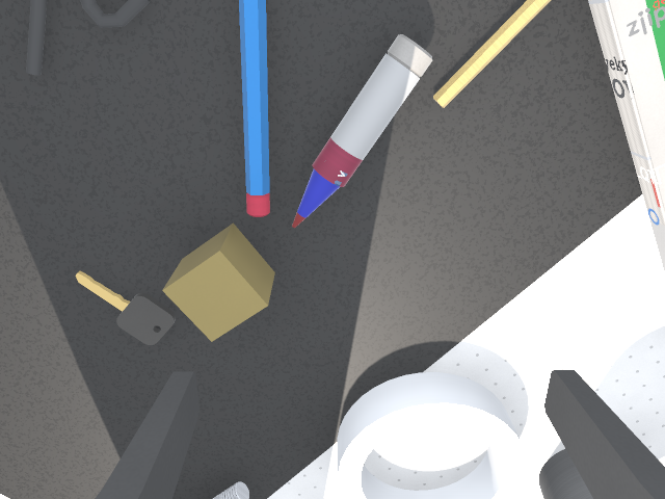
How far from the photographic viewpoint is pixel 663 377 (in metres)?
0.271

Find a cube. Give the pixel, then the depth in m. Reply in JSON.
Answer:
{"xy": [221, 283], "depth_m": 0.208}

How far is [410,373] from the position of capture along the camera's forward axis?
0.267 m

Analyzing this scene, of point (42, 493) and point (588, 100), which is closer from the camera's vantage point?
point (588, 100)

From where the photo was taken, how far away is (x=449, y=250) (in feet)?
0.780

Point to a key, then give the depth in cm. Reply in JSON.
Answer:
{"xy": [134, 312], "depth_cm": 24.6}

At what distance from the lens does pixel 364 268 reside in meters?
0.241

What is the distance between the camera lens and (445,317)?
0.253m

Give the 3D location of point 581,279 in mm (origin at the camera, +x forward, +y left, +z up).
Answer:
(246, -123, -15)

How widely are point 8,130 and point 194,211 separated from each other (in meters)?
0.084

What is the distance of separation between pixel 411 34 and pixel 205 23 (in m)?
0.082

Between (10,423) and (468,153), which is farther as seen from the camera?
(10,423)

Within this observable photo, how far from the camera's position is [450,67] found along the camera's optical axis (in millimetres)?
205

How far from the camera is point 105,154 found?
8.57 inches

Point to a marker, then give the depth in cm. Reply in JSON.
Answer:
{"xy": [364, 122], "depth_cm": 19.7}

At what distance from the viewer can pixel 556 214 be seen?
0.231 m

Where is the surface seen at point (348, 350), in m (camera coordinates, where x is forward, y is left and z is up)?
(0.261, -0.008, -0.053)

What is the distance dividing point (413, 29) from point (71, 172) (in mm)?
159

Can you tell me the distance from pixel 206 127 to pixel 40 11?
73 millimetres

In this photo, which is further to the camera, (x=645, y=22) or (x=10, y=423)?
(x=10, y=423)

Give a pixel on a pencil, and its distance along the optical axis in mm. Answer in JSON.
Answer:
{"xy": [255, 105], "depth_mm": 201}
